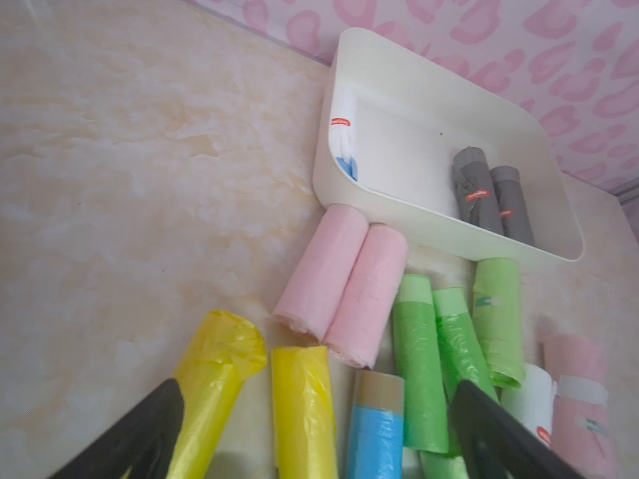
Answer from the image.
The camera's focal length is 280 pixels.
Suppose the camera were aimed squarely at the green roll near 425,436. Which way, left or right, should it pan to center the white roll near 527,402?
Right
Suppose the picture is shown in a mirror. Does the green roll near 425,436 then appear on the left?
Yes
